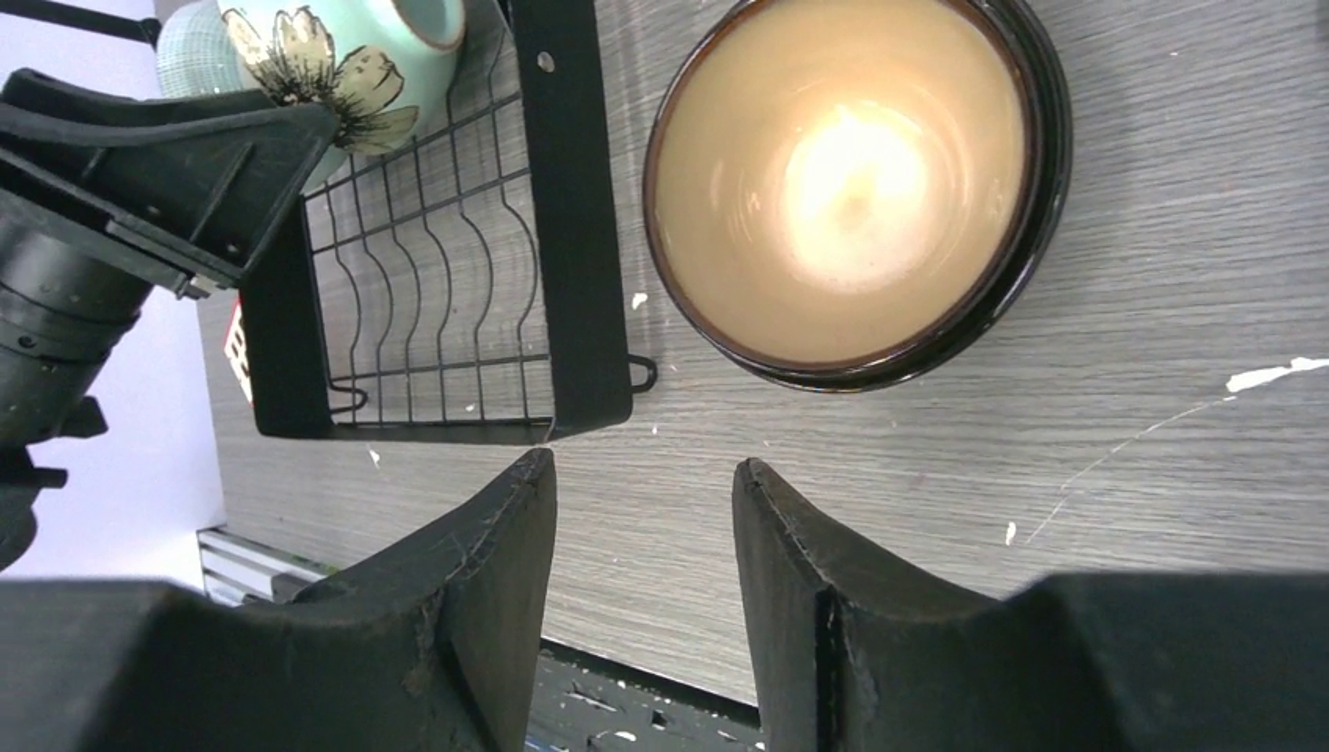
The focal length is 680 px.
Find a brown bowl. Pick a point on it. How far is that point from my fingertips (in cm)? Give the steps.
Where the fingertips would meet: at (642, 467), depth ≈ 14.9 cm
Brown bowl: at (861, 149), depth ≈ 22.5 cm
Forward = object depth − fingertip depth = 22.5 − 14.9 = 7.6 cm
Right of the fingertips ≈ 7.1 cm
Down from the fingertips ≈ -9.6 cm
Total distance = √(forward² + right² + down²) = √(7.6² + 7.1² + (-9.6)²) = 14.2 cm
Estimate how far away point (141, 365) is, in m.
0.704
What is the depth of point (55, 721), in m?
0.030
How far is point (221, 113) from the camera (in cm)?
28.7
